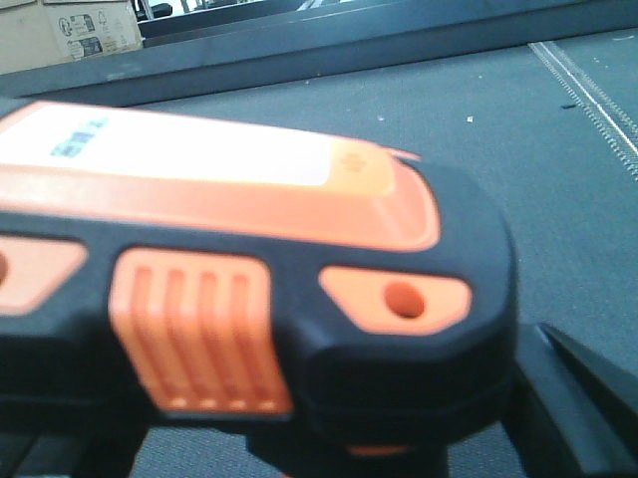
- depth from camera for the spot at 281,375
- Roughly 0.062 meters from the viewpoint.
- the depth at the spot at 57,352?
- It's about 0.057 meters away.
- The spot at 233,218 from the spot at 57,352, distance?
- They're about 0.026 meters apart.
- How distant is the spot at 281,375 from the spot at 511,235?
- Roughly 0.296 meters.
